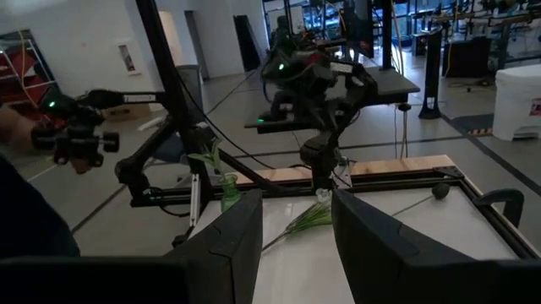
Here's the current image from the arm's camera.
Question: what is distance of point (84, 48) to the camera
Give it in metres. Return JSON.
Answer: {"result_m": 4.89}

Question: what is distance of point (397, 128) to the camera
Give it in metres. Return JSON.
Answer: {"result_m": 3.19}

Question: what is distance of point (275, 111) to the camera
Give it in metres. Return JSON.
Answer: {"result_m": 0.58}

